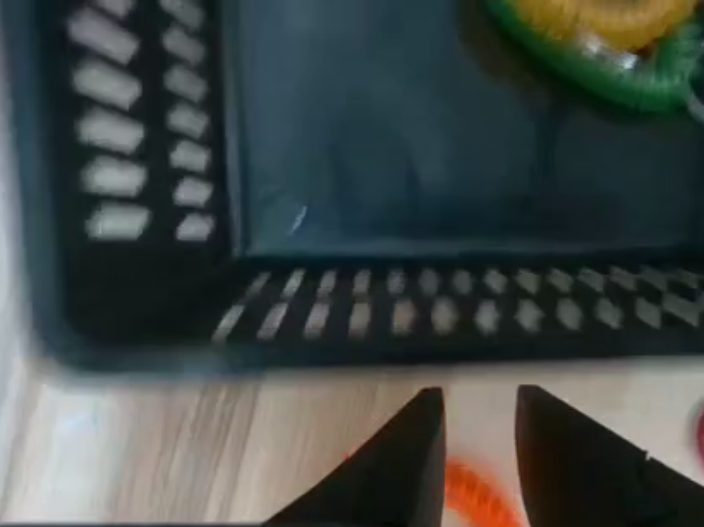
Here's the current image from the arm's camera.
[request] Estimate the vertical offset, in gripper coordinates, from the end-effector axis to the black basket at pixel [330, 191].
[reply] up 3.9 centimeters
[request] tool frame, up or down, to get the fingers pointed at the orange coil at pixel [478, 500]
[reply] down
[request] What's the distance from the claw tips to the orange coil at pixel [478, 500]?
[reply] 4.0 centimeters
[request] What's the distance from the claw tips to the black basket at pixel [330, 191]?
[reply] 6.0 centimeters
